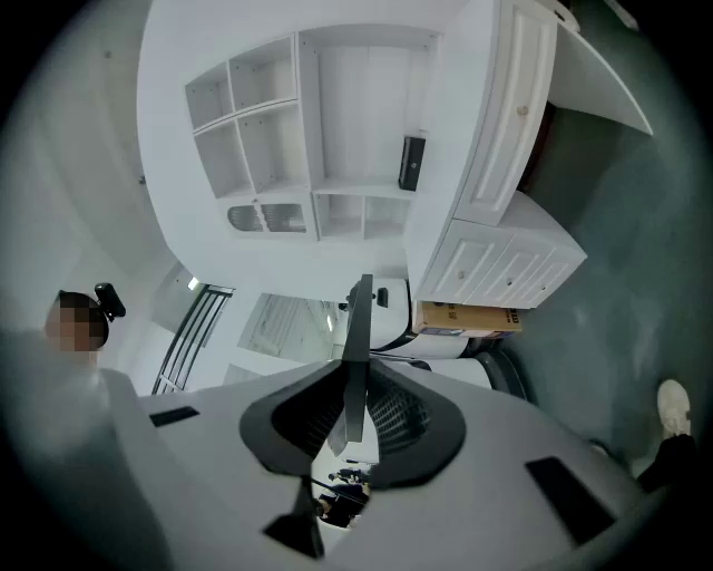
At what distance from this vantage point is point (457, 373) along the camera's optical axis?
0.786 m

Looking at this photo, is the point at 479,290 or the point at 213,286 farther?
the point at 213,286

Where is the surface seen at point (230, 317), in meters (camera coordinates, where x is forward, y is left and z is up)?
(1.754, 1.573, -0.437)

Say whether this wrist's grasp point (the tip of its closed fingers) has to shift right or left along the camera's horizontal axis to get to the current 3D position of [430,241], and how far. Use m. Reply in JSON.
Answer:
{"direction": "right", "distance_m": 0.240}

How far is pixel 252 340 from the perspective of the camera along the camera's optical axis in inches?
72.16

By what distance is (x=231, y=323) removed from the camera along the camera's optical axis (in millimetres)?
1705

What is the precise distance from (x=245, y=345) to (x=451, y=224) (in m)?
2.227

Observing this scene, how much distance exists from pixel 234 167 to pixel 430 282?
4.151 ft

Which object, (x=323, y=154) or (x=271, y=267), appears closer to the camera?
(x=323, y=154)

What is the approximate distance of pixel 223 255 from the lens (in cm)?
148.7

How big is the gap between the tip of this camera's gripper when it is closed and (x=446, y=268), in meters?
0.513

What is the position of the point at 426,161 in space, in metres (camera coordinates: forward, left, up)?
(0.557, -0.271, 0.480)

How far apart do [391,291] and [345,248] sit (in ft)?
1.522

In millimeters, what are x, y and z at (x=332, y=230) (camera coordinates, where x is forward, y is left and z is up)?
(957, 149, 303)

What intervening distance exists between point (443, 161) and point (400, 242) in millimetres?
518

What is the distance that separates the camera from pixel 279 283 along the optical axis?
5.821 ft

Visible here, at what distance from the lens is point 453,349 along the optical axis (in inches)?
38.97

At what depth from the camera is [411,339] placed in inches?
39.13

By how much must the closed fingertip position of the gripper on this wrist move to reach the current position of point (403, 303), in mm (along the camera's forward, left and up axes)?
(977, -311, -93)

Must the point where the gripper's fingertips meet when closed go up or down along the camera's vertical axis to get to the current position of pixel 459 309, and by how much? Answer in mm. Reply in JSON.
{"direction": "down", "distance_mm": 88}

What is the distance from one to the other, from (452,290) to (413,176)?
20.72 inches

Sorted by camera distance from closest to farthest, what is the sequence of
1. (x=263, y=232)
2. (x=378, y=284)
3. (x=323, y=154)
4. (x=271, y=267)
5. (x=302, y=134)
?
(x=302, y=134) → (x=323, y=154) → (x=263, y=232) → (x=378, y=284) → (x=271, y=267)

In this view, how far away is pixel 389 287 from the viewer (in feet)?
3.884

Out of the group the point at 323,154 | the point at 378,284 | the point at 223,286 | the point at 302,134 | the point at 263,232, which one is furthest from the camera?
the point at 223,286

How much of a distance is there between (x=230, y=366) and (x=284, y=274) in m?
1.174

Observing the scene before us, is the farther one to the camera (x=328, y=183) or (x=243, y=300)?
(x=243, y=300)

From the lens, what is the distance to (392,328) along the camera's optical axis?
101.5 cm
